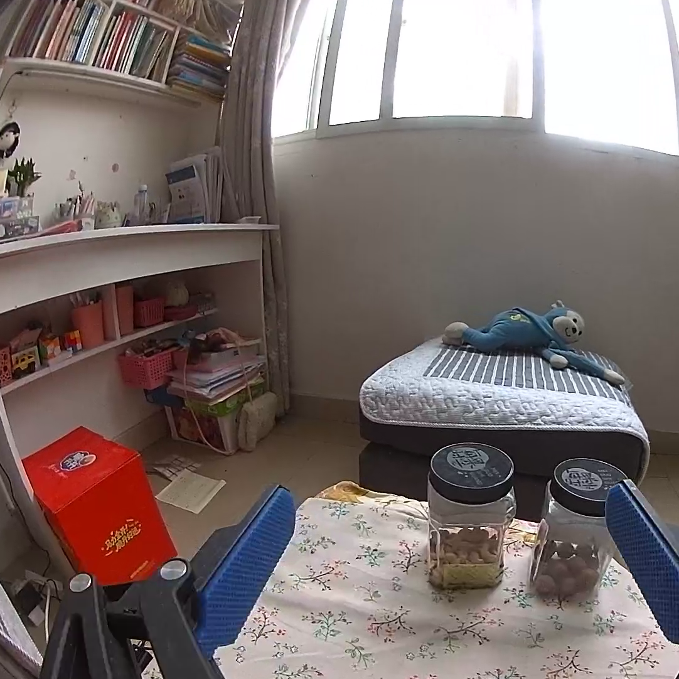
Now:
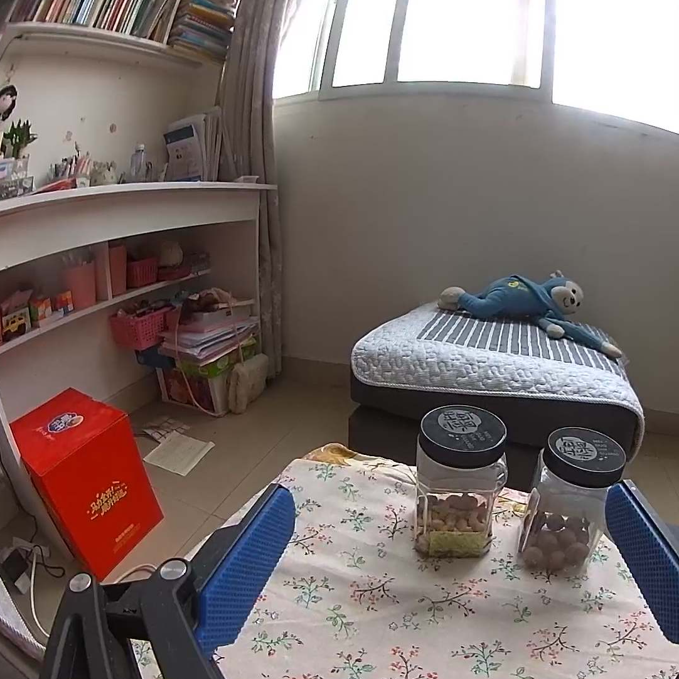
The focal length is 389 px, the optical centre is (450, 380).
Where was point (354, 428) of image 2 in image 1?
[365, 466]
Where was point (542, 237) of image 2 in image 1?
[542, 267]
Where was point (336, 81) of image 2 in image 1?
[333, 119]
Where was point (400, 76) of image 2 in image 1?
[395, 112]
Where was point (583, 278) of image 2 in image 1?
[583, 306]
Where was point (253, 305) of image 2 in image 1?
[259, 345]
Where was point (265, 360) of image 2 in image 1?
[273, 398]
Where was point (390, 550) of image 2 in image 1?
[405, 584]
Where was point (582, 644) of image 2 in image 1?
[595, 666]
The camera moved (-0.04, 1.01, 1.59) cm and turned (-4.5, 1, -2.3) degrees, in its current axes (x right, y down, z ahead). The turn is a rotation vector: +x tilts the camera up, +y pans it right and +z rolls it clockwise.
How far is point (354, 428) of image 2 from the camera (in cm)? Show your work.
Match in image 1: (365, 466)
Lens distortion: small
Corrected for the turn = (365, 466) rotated by (4.5, -1, 2.3) degrees = (356, 431)
Parallax in y = 431 - 428 = 3 px, too small to triangulate
Depth ~ 76.5 cm
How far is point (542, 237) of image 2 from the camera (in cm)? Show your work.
Match in image 1: (542, 267)
Lens distortion: too large to triangulate
Depth ~ 112.3 cm
